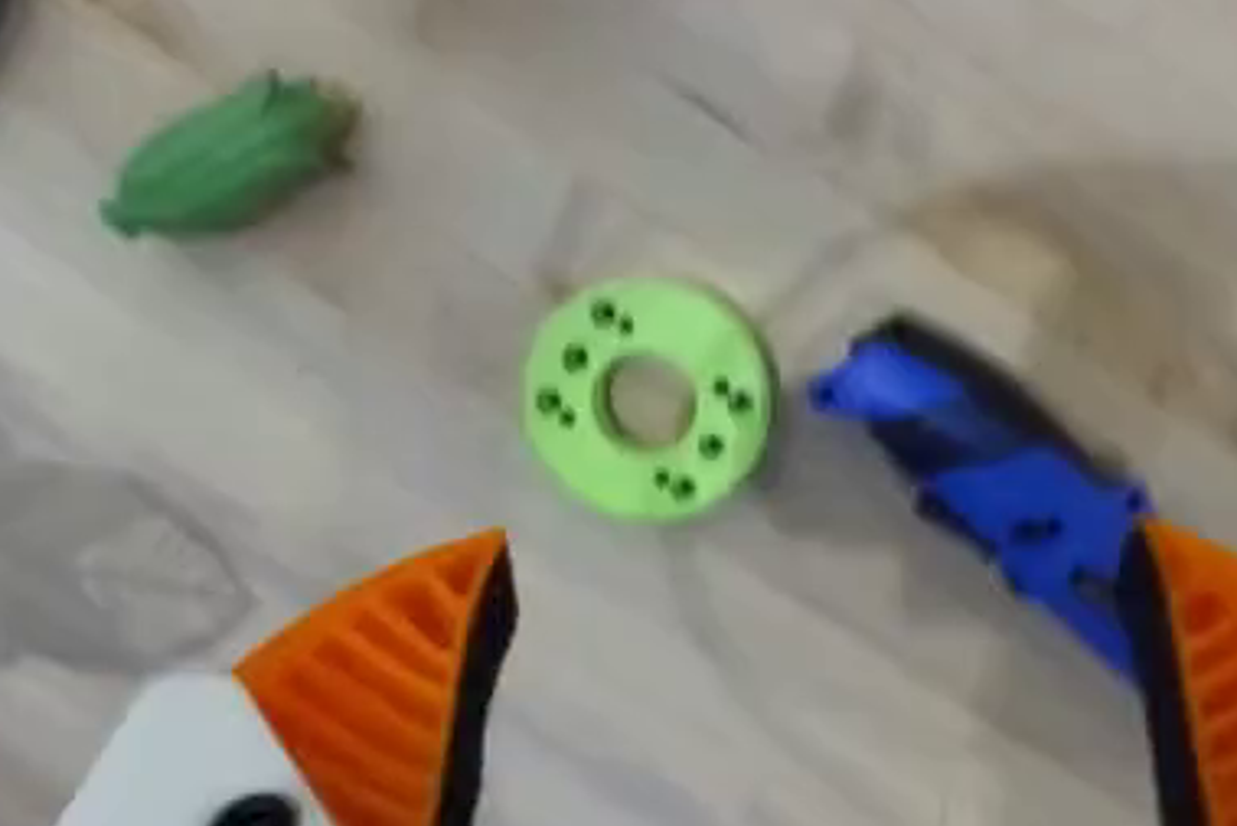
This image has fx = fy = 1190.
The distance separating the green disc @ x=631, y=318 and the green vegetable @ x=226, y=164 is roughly 5.8 in.
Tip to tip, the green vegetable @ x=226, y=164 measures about 3.7 in.
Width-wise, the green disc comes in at 3.5 in.
